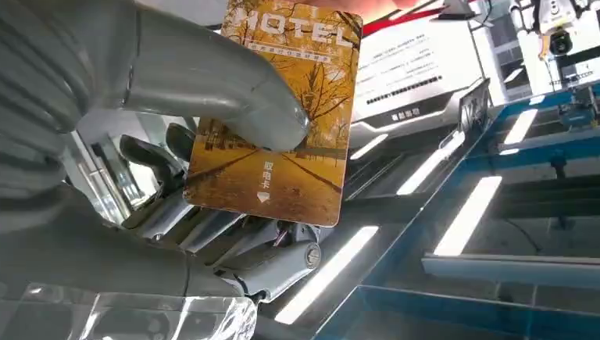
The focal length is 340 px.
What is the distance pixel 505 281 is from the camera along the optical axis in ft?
7.33

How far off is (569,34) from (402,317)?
3098 mm

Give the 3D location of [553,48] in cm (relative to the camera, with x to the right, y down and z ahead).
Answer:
(247.7, -119.2, 332.5)

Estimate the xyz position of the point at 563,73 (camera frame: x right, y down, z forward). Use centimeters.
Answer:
(389.3, -142.0, 501.9)

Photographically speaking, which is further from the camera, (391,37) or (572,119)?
(391,37)

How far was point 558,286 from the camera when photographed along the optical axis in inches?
80.27

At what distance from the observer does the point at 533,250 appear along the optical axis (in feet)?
9.05

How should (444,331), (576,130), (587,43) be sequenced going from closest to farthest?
(444,331) < (576,130) < (587,43)

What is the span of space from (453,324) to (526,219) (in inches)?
58.56

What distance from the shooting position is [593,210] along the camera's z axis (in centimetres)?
276.2

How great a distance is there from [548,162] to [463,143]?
4.041 feet

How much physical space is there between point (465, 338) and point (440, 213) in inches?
58.66

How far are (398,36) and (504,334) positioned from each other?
5530 millimetres

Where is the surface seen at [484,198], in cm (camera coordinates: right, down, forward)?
(167.6, 26.3, 306.8)

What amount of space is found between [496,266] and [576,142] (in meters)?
1.89

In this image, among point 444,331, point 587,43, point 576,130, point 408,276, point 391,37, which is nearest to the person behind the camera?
point 444,331

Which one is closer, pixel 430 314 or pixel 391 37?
pixel 430 314

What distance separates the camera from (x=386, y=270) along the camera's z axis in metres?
2.70

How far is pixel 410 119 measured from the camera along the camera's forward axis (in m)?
6.31

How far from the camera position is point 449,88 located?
19.866ft

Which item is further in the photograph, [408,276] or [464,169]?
[464,169]

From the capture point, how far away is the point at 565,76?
5.00 m

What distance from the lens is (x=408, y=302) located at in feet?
7.58
